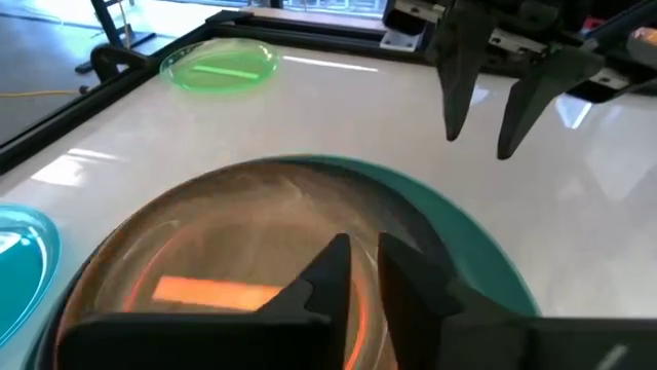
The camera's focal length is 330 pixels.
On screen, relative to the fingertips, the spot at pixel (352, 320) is lower.
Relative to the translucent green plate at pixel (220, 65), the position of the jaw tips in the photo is lower.
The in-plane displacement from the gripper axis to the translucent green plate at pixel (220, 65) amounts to 166 millimeters to the left and 59 millimeters up.
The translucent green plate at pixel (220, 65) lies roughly 430 millimeters from the fingertips.
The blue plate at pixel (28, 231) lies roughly 284 millimeters from the fingertips.
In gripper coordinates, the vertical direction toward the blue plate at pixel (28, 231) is down.
